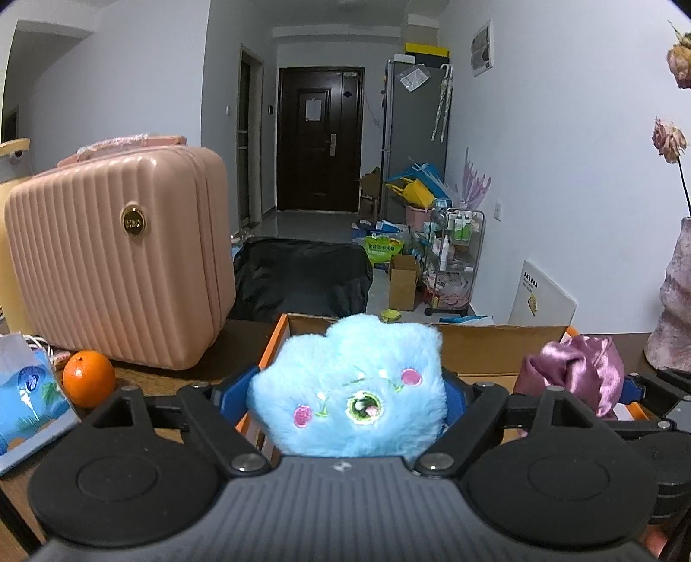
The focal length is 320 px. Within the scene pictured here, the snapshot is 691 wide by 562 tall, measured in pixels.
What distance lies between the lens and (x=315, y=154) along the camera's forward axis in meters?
4.30

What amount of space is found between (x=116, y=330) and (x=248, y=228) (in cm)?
357.9

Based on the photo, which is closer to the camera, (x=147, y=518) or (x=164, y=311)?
(x=147, y=518)

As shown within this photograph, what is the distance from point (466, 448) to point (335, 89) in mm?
4725

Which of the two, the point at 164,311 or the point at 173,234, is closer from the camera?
the point at 173,234

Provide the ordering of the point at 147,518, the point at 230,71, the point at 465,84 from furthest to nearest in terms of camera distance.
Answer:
the point at 230,71, the point at 465,84, the point at 147,518

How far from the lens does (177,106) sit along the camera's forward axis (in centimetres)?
202.1

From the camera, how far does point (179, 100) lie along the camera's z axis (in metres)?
2.00

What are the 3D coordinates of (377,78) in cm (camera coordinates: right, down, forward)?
(46.4, -290.0, 374.8)

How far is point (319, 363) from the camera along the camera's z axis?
0.12m

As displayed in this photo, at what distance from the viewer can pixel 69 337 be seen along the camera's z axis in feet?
0.97

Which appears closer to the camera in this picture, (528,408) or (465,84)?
(528,408)

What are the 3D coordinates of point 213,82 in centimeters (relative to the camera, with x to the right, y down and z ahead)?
(-109.1, -172.9, 214.0)

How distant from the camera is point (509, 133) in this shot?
1.37m

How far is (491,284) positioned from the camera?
1.65 metres

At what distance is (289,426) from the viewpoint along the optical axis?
110mm

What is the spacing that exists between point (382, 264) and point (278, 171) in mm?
2758

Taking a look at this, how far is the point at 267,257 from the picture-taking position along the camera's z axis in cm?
114.2

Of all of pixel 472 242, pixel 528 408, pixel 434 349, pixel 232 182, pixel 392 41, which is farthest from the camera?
pixel 392 41

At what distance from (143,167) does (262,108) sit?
3936 millimetres

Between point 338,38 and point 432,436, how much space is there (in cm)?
483.1

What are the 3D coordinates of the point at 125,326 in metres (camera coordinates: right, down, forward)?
(-0.232, 0.039, 0.285)

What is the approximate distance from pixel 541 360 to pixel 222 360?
12.85 inches
